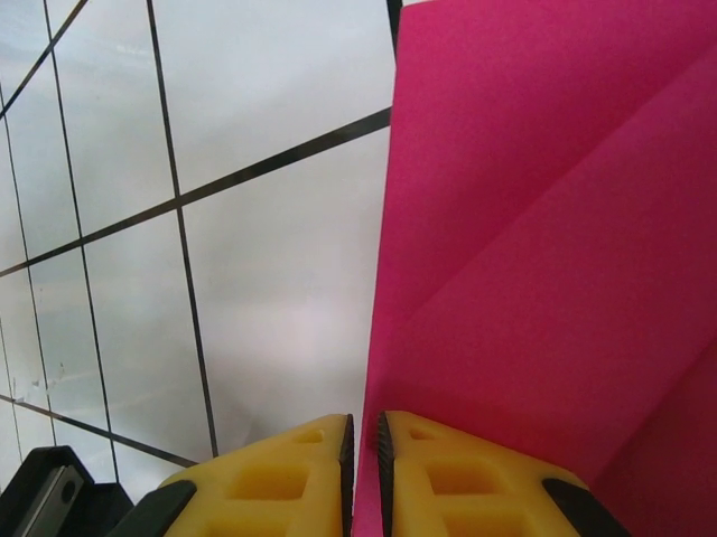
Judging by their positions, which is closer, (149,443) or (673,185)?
(673,185)

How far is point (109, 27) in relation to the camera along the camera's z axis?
179mm

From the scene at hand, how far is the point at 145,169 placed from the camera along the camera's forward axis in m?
0.171

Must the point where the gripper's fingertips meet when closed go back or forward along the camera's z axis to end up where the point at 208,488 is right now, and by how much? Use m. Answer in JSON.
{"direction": "back", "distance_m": 0.031}

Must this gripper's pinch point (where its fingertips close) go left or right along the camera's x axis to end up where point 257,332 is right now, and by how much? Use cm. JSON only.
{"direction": "left", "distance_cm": 3.3}

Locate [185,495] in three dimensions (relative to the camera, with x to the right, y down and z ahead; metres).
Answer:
(-0.024, 0.031, 0.061)

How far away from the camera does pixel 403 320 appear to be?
0.089m

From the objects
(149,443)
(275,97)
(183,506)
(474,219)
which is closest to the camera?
(183,506)

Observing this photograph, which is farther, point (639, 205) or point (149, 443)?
point (149, 443)

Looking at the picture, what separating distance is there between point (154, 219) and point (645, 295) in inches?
6.43

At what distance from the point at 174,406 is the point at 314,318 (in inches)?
3.68

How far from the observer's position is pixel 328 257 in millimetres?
114

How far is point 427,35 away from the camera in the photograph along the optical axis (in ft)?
0.265

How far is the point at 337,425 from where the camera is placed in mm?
82

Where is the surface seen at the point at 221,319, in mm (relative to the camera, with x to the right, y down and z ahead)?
(-46, 15, 148)

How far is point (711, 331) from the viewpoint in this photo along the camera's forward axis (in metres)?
0.060

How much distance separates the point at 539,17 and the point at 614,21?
11mm

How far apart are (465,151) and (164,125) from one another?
124 mm

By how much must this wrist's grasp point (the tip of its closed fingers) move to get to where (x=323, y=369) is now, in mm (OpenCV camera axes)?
(-11, -8, 26)

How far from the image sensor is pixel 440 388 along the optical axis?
8.5cm

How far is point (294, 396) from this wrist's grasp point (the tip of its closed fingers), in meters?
0.041

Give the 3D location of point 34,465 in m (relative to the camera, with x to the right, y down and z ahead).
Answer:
(-0.093, 0.056, 0.126)

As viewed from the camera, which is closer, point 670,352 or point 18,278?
point 670,352

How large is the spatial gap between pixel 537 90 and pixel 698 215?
0.030 meters

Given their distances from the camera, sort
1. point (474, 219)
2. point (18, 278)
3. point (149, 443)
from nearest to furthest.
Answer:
point (474, 219) < point (149, 443) < point (18, 278)

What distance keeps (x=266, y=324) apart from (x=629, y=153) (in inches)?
4.01

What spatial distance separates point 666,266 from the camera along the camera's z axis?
6.2 cm
